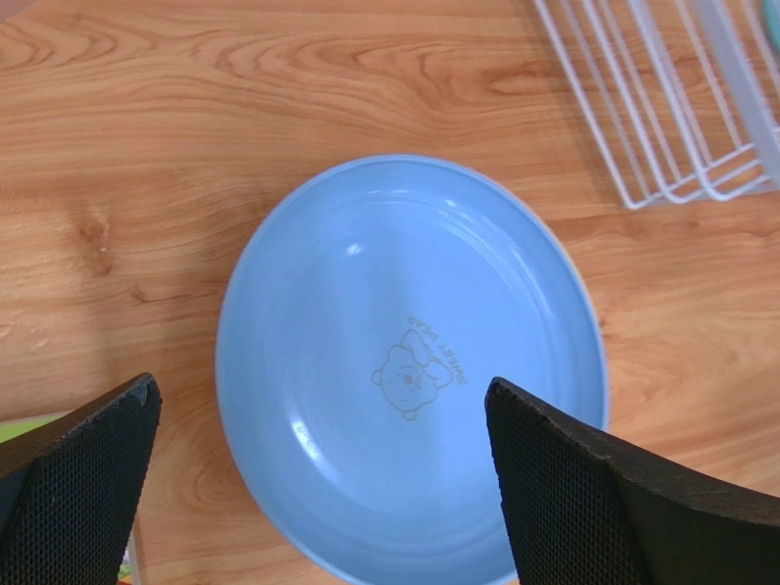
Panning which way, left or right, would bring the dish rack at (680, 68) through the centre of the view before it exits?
right

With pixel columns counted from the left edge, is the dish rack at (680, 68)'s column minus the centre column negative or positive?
positive

